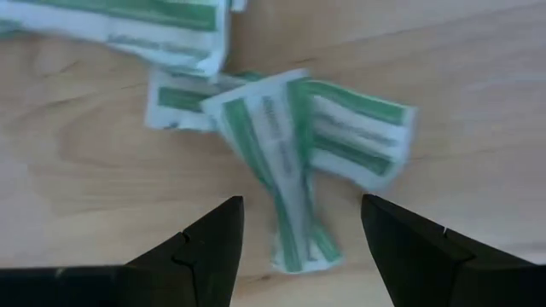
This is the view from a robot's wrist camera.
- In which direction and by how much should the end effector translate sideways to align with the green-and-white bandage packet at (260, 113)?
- 1.5 centimetres to the left or so.
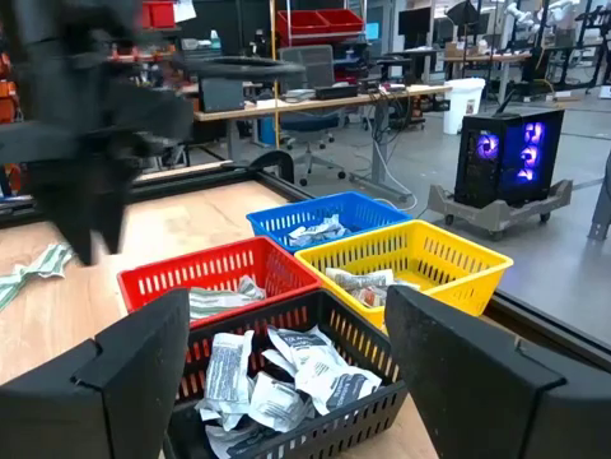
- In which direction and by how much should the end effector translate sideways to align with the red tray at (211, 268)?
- 4.4 centimetres to the left or so.
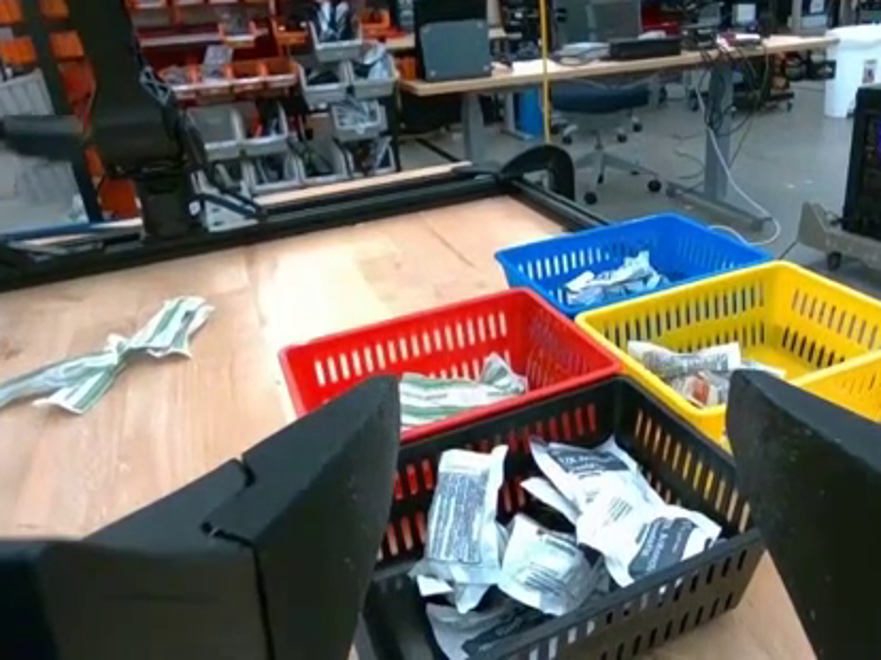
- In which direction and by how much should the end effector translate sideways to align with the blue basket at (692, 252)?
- 13.3 centimetres to the right or so.
